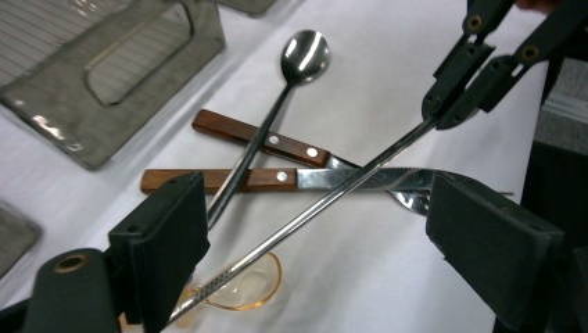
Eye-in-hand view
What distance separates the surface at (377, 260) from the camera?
6.6 inches

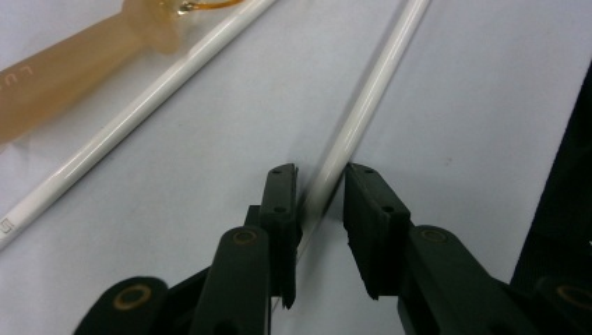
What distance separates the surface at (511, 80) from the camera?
3.9 inches

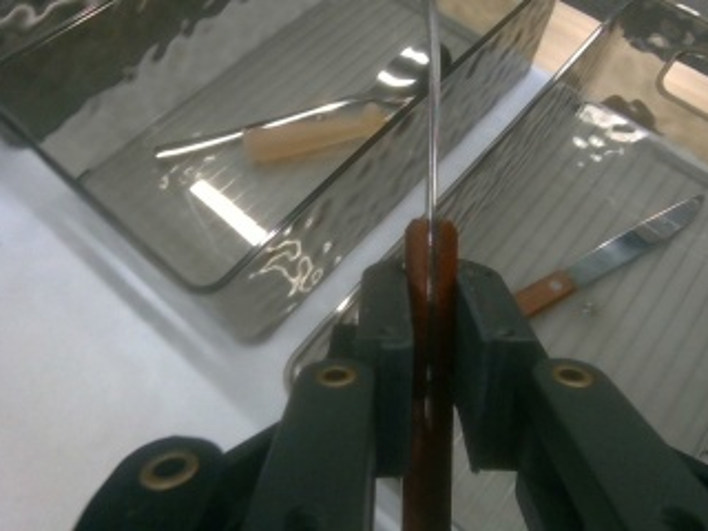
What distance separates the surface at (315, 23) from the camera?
13.1 inches

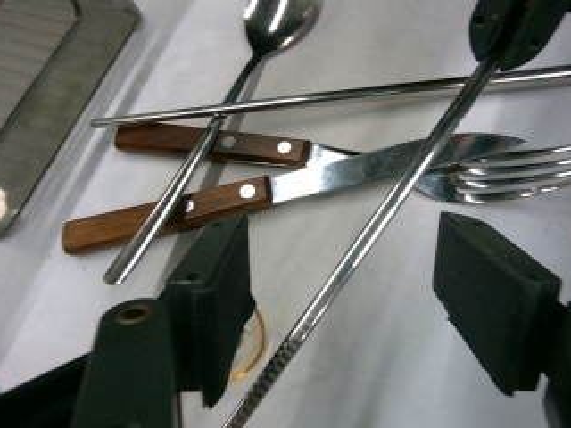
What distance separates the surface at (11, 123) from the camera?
7.2 inches

